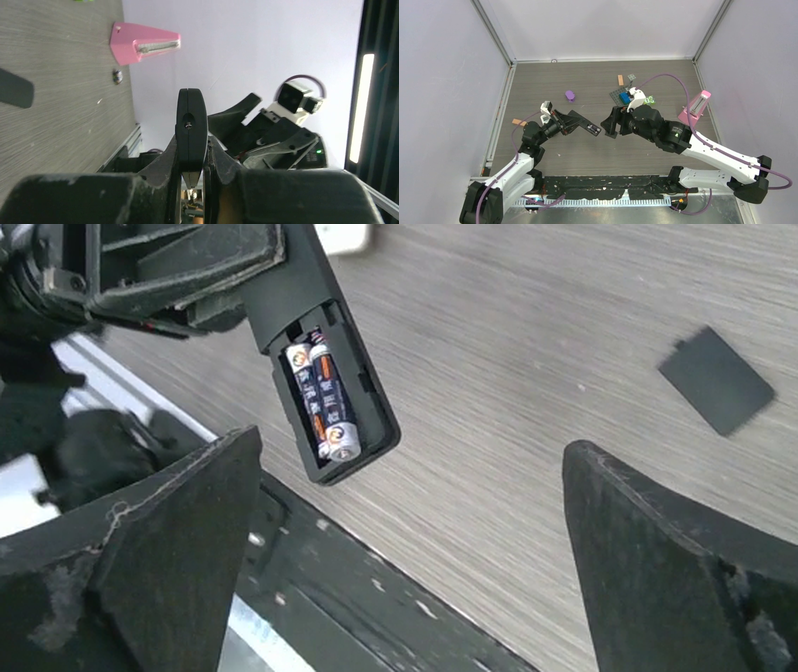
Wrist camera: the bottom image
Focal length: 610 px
Q1. Determine whether the cover at 717,381 is narrower than 0.97 in.
A1. no

Q2. Whats the length of the cover at 717,381
A2. 2.4 in

Q3. Could you estimate how far the cover at 717,381 is from the camera?
A3. 13.8 in

Q4. Straight-line distance, the cover at 717,381 to the batteries at 330,402?
A4. 9.8 in

